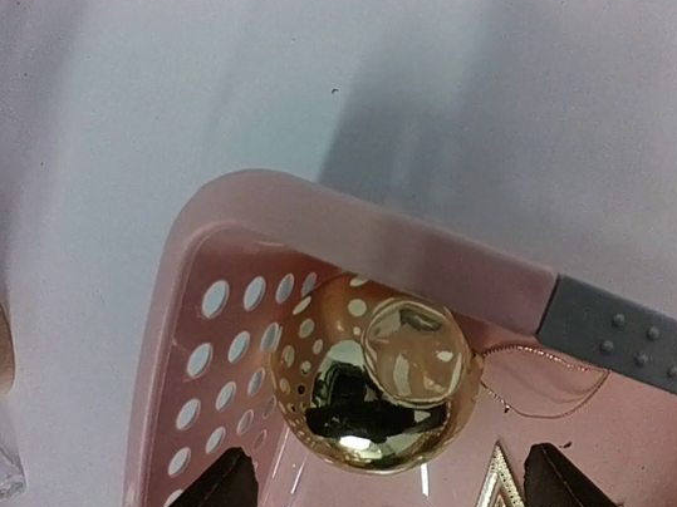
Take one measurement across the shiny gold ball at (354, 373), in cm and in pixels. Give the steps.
Physical size ≈ 5.3 cm
Edges: (278, 346), (470, 414)
Apparent size = √((470 − 278)² + (414 − 346)²) = 204 px
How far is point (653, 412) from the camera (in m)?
0.128
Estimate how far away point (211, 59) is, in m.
0.158
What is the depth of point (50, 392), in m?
0.185
